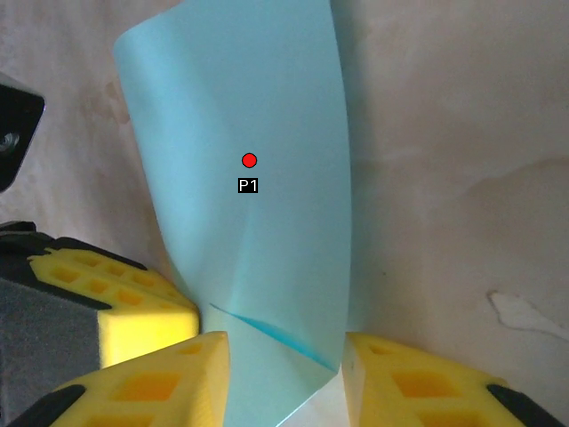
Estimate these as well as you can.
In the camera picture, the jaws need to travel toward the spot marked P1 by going up.
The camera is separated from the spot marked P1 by 4 inches.
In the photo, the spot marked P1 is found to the left of the gripper.
